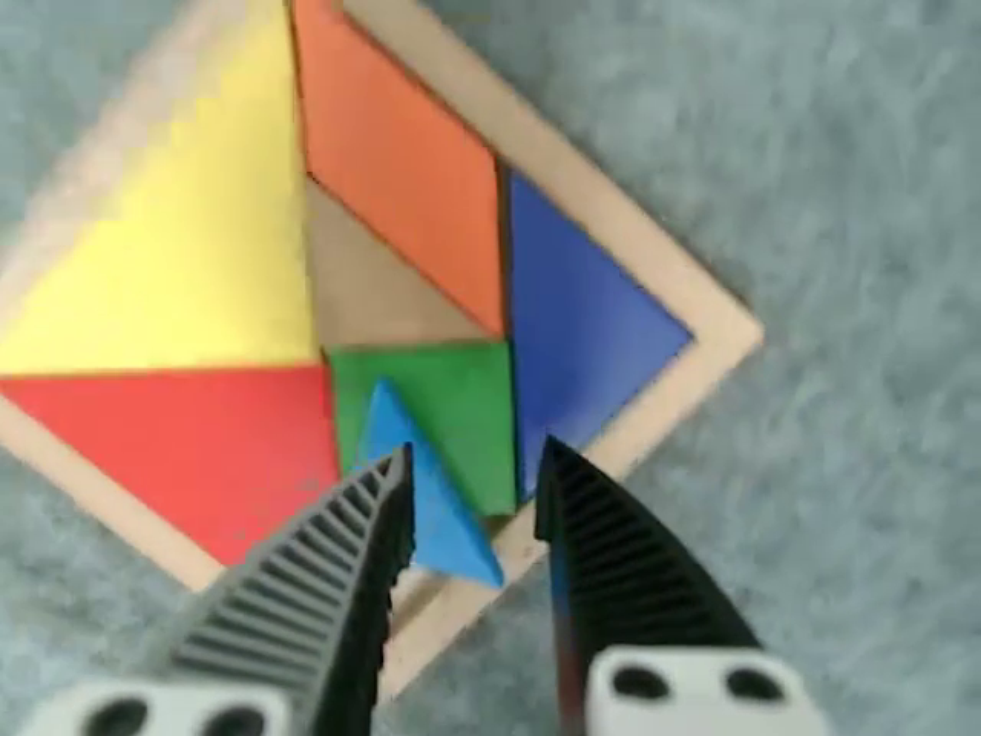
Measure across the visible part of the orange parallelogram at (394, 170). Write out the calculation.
Real size: about 2.7 cm
Edges: (354, 215), (448, 111)
Size in pixels = sqrt((448 - 354)^2 + (215 - 111)^2) = 140 px
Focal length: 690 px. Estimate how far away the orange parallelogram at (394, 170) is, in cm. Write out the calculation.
Distance from the camera = focal length * real size / size in pixels = 690 * 2.7 / 140 = 13.3 cm
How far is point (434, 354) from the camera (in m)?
0.14
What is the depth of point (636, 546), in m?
0.10
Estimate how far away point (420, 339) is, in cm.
14.0
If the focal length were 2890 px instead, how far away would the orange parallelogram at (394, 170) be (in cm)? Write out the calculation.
Distance from the camera = focal length * real size / size in pixels = 2890 * 2.7 / 140 = 55.7 cm
